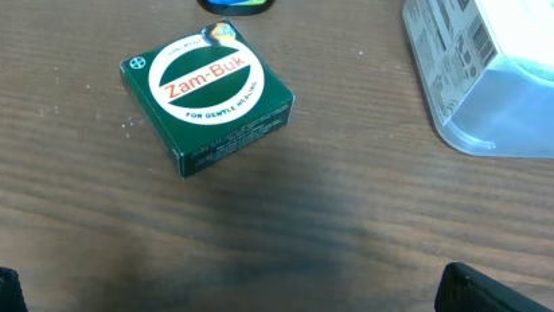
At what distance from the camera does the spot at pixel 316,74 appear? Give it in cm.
25.3 cm.
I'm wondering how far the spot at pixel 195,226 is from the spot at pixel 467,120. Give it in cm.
13.9 cm.
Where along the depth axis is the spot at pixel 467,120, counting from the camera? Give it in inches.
8.7 in.
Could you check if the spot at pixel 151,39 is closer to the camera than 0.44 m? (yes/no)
Yes.
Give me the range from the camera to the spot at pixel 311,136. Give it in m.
0.233 m.
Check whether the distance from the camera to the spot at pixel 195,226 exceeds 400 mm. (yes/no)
No.
